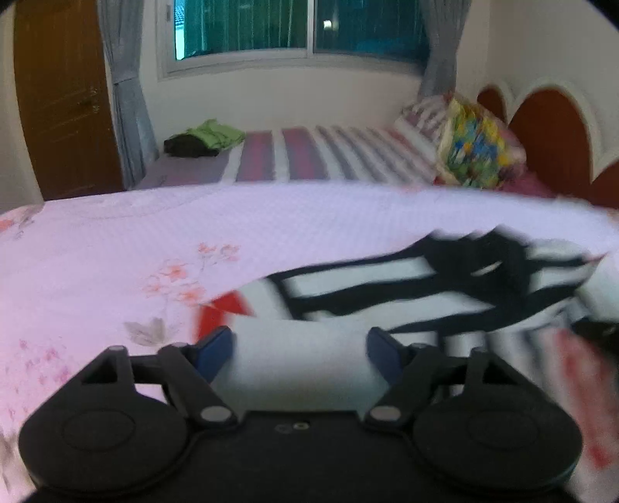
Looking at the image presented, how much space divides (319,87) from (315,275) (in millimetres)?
1613

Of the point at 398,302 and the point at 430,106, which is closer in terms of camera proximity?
the point at 398,302

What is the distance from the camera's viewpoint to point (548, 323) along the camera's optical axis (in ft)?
0.550

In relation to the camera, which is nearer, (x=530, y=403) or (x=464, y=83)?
(x=530, y=403)

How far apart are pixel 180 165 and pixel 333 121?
0.944 metres

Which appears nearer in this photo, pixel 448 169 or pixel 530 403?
pixel 530 403

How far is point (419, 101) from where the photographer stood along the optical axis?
137.9cm

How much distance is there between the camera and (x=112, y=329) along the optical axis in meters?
0.164

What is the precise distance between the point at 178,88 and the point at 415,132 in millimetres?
1326

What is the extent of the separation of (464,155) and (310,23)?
3.708 feet

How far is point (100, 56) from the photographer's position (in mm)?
1046

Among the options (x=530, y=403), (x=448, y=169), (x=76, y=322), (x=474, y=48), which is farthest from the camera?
(x=474, y=48)

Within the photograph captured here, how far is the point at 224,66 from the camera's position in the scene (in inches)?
52.06

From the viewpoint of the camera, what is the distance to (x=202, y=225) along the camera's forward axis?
0.263 m

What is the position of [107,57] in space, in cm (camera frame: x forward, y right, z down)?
(99.1, -106.3, -111.6)

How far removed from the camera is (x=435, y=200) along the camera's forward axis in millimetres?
315

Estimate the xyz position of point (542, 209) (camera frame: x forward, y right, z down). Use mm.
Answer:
(337, 375, -85)

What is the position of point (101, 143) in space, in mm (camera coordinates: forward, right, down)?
(1374, -1269, -748)

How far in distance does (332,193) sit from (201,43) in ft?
5.347

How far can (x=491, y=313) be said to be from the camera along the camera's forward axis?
179mm

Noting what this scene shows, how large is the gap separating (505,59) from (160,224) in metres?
2.080

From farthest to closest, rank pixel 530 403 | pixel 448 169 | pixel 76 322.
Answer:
pixel 448 169 > pixel 76 322 > pixel 530 403

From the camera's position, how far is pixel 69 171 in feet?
4.644
